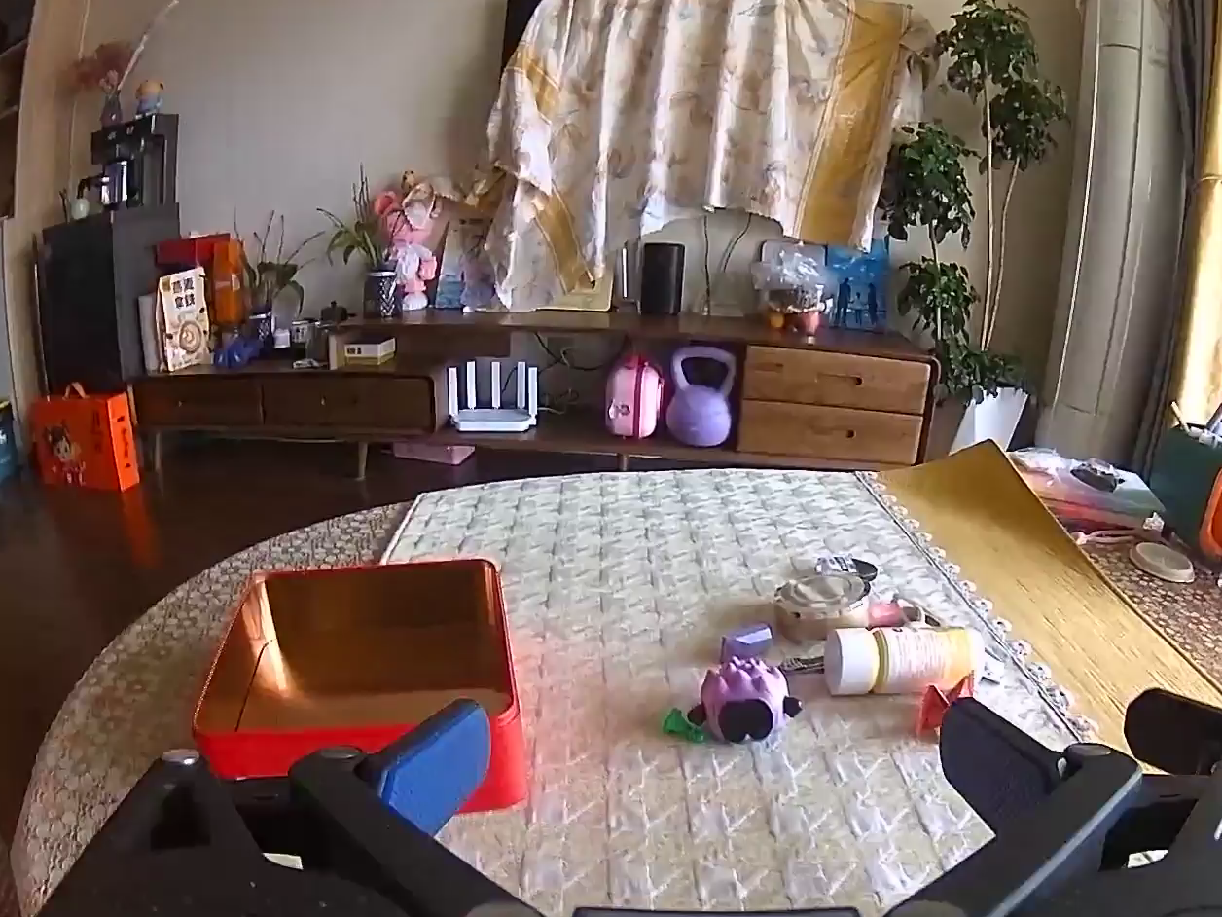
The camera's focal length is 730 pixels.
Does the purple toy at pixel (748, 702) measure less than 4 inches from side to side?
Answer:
yes
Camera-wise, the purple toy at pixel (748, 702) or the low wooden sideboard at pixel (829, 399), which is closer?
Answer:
purple toy
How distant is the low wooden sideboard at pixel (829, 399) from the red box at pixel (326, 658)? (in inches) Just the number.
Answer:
63.3
